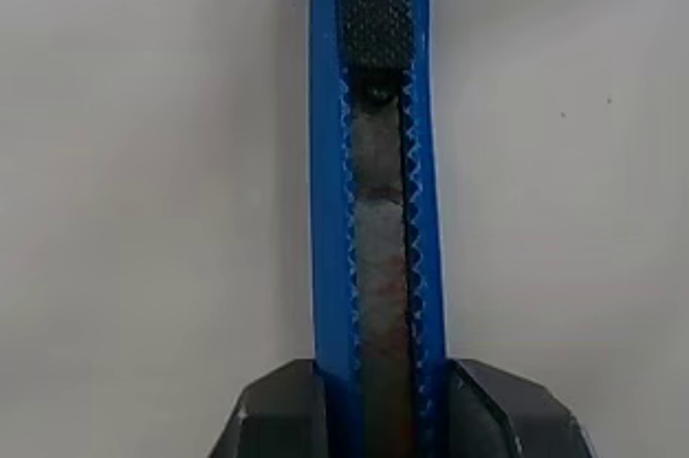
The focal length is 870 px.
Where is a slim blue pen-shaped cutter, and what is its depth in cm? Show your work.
Location: (375, 236)
Edges: (313, 310), (440, 304)
Apparent span = √((440 − 313)² + (310 − 304)²) = 127 px
Actual span ≈ 1.4 cm
Distance = focal length × actual span ÷ apparent span = 870 × 1.4 ÷ 127 = 9.6 cm
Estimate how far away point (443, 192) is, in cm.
11.4
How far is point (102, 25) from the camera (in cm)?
12.3
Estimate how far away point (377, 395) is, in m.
0.094
